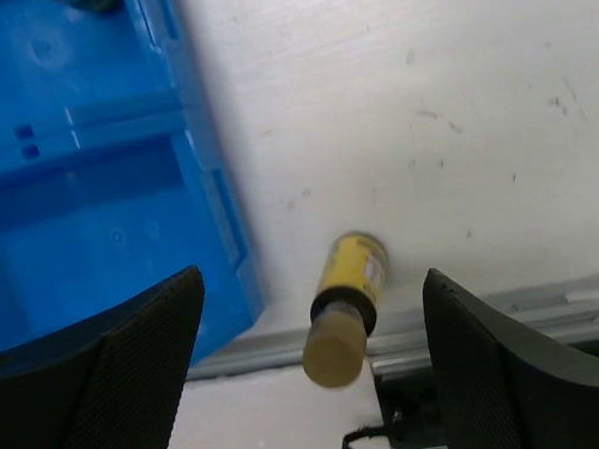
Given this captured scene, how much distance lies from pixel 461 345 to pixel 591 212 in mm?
268

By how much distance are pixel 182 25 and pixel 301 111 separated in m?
0.102

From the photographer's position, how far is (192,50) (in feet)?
1.104

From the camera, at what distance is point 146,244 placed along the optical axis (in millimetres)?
384

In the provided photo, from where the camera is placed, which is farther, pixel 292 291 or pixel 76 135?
pixel 292 291

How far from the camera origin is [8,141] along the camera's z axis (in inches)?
10.25

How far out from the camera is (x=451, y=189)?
32.7cm

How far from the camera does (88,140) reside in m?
0.255

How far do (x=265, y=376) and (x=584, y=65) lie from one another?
1.079 feet

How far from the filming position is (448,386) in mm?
115

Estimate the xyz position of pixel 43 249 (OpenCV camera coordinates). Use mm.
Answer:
(-213, 21, 405)

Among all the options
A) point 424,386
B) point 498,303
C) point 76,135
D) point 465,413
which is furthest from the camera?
point 424,386

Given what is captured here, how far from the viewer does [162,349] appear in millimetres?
116

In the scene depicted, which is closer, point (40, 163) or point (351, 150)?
point (40, 163)

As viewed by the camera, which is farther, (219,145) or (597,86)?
(219,145)

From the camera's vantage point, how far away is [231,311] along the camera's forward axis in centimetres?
32.3

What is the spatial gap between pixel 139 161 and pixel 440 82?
0.228 metres

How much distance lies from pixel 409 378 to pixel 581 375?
0.321 m

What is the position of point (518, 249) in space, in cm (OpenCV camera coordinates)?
(15.8, 1.8, 32.7)

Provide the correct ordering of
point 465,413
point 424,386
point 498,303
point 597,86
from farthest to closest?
point 424,386 → point 498,303 → point 597,86 → point 465,413

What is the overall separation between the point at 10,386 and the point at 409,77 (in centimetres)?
30.0

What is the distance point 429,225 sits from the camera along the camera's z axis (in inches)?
13.25

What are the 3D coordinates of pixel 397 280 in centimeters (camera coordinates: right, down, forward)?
(7.4, 4.3, 35.2)
